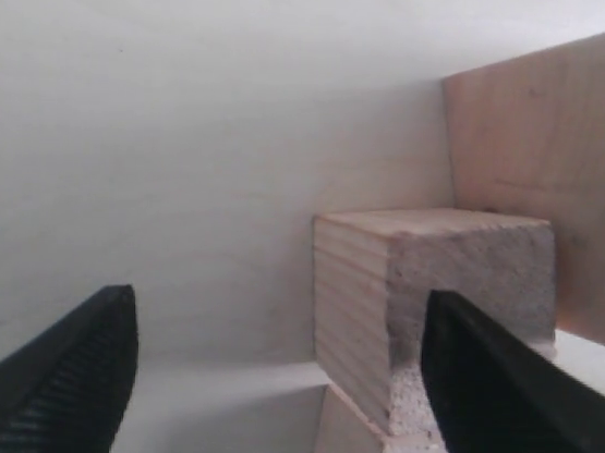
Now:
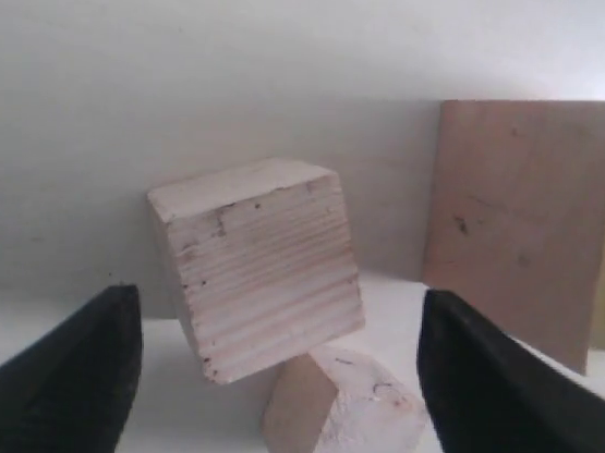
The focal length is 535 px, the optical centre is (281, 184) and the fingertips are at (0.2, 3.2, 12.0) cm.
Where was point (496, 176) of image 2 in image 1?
[523, 150]
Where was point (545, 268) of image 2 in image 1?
out of view
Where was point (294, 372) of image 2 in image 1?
[333, 422]
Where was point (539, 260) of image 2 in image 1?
[597, 238]
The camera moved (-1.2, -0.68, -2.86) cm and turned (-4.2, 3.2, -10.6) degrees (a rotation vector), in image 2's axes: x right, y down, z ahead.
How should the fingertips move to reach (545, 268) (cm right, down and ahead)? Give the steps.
Match in image 1: out of view, so can't triangulate
Estimated depth ≈ 16.9 cm
Right of the camera = (x - centre x) × depth / focal length = (545 - 281) × 16.9 / 535 = 8.3 cm
Down from the camera = (y - centre y) × depth / focal length = (268 - 184) × 16.9 / 535 = 2.7 cm
From the fingertips = (right, down, depth) - fingertips = (8.3, 2.7, 16.9) - (0.2, 3.2, 12.0) = (8.1, -0.5, 4.9) cm
Would the fingertips close on that exact spot? no
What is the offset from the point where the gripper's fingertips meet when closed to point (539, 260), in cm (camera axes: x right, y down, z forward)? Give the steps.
Match in image 1: (597, 238)
Lens distortion: small
Corrected for the turn = (597, 238) rotated by (4.2, -3.2, 10.6) degrees = (545, 250)
Parallax in y = 250 - 260 = -10 px
Pixels from centre = 250 - 184 = 66 px
Depth = (focal length × move down - pixels from centre × move ahead) / parallax = (535 × (-0.68) - 66 × (-2.86)) / (-10) = (-363.8 - (-188.76)) / (-10) = -175.04 / (-10) = 17.5 cm
Right of the camera = (x - centre x) × depth / focal length = (539 - 281) × 17.5 / 535 = 8.4 cm
Down from the camera = (y - centre y) × depth / focal length = (260 - 184) × 17.5 / 535 = 2.5 cm
From the fingertips = (right, down, depth) - fingertips = (8.4, 2.5, 17.5) - (0.2, 3.2, 12.0) = (8.2, -0.7, 5.5) cm
Would the fingertips close on that exact spot? no
